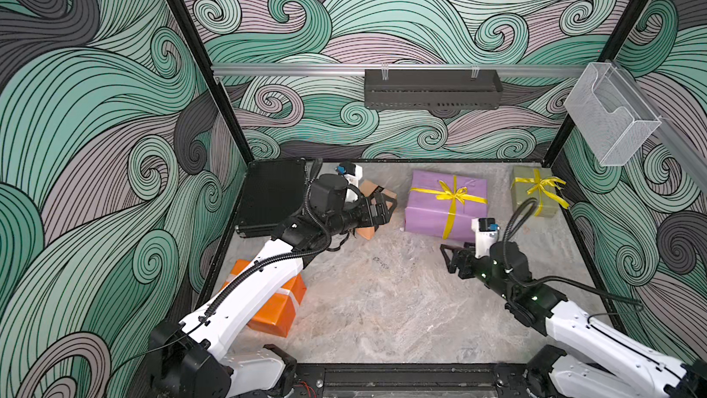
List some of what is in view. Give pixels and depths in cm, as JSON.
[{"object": "yellow ribbon on green box", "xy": [543, 186], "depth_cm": 106.2}]
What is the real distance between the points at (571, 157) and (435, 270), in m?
0.662
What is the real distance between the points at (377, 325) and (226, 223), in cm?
64.3
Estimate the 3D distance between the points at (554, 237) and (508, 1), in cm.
72.0
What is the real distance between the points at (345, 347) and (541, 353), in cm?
46.4
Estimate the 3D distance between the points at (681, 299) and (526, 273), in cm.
43.3
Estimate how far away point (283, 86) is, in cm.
104.1
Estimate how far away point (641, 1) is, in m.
0.811
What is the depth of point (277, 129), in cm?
117.0
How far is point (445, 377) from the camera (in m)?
0.767
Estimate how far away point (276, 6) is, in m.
0.850
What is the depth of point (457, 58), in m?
0.966
